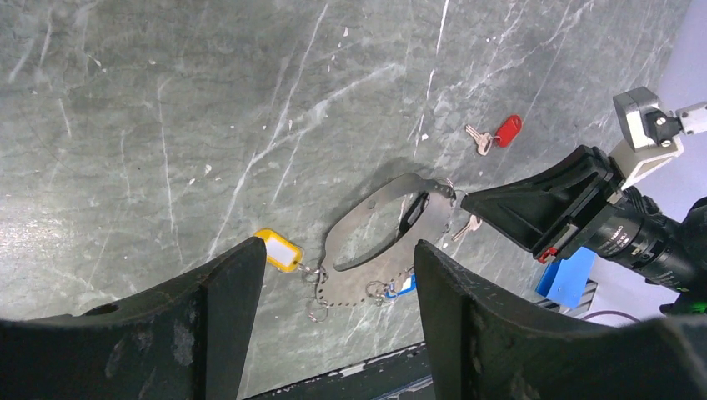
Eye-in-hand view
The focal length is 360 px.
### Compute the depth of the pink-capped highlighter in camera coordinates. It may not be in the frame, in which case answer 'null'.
null

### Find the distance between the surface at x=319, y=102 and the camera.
27.8 cm from the camera.

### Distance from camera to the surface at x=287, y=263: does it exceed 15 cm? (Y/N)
Y

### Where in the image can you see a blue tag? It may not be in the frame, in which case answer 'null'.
x=406, y=285

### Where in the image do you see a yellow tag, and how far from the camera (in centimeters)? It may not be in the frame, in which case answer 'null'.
x=282, y=252, 29.6 cm

